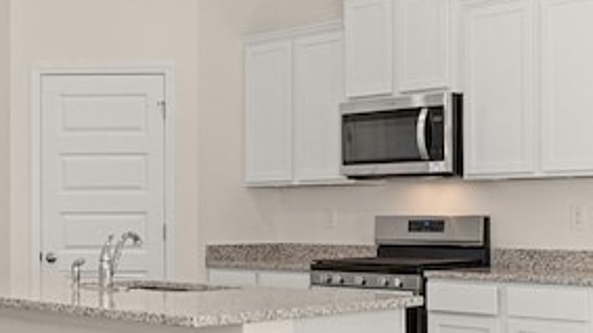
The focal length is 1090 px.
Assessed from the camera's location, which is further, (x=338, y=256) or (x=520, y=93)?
(x=338, y=256)

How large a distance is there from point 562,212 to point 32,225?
3.16m

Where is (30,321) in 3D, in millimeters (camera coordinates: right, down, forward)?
(-996, 580, 4020)

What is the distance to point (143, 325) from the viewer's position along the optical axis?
3.51 metres

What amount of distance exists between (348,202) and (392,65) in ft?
3.61

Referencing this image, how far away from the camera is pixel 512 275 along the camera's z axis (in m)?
5.10

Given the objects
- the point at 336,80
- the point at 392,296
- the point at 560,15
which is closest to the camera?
the point at 392,296

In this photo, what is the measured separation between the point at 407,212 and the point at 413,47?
104 centimetres

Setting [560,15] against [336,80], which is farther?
[336,80]

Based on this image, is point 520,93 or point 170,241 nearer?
point 520,93

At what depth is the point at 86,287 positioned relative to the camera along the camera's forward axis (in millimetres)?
4151

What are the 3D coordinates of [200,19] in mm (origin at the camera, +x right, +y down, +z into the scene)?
(-597, -905, 6747)

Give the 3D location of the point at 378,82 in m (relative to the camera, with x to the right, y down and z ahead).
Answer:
(0.44, -0.45, 5.94)

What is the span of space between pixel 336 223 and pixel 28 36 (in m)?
2.21

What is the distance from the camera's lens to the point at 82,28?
669cm

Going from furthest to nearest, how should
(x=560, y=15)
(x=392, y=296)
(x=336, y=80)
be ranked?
(x=336, y=80)
(x=560, y=15)
(x=392, y=296)

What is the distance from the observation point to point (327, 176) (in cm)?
640

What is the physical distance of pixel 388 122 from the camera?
588cm

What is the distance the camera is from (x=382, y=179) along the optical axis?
6.11 meters

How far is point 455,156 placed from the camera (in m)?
5.64

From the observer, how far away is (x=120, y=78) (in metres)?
6.68

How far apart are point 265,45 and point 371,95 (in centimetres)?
108

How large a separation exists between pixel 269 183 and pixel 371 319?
319 centimetres
